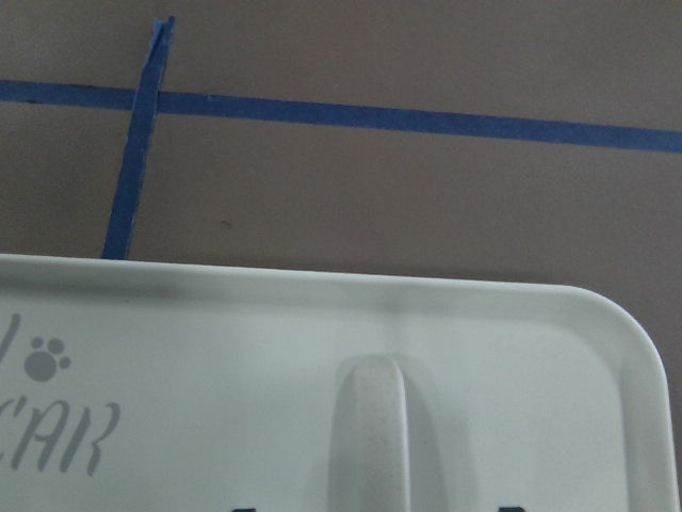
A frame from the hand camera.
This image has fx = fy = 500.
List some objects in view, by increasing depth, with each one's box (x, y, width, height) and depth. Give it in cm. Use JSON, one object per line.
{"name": "white tray", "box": [0, 256, 679, 256], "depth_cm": 17.4}
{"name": "blue tape strip", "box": [102, 17, 73, 242], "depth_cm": 20.5}
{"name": "blue tape strip", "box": [159, 92, 523, 61], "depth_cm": 20.5}
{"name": "blue tape strip", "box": [0, 80, 134, 30], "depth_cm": 20.6}

